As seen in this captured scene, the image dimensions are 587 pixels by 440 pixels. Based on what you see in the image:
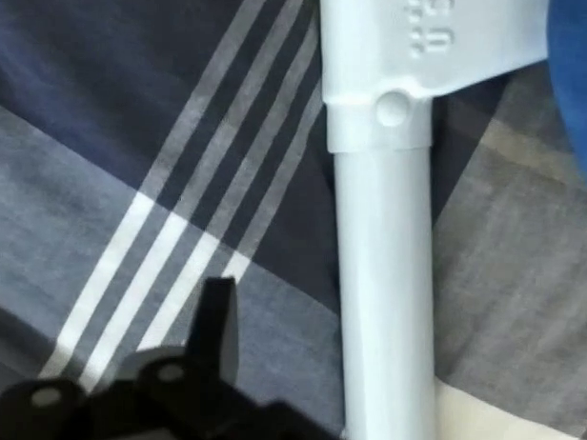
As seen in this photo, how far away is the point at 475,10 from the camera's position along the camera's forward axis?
204 millimetres

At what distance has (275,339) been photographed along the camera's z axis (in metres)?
0.215

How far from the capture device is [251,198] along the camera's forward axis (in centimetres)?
21.0

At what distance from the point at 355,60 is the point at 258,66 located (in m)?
0.029

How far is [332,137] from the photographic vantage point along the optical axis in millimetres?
208

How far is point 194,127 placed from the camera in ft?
0.673

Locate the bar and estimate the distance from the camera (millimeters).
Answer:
[387,267], 208 millimeters

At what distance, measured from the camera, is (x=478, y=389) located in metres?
0.227

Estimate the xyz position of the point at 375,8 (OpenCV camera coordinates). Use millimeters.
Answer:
(24, -61, 200)

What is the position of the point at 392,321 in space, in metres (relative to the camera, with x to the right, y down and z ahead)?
(0.030, 0.030, 0.209)

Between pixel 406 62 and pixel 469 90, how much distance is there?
26 millimetres

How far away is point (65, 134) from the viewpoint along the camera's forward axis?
0.200 meters

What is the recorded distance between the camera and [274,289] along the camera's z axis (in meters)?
0.213

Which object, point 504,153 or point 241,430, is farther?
point 504,153

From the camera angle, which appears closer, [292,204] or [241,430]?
[241,430]

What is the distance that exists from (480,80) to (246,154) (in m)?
0.074

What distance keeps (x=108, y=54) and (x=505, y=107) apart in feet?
0.398
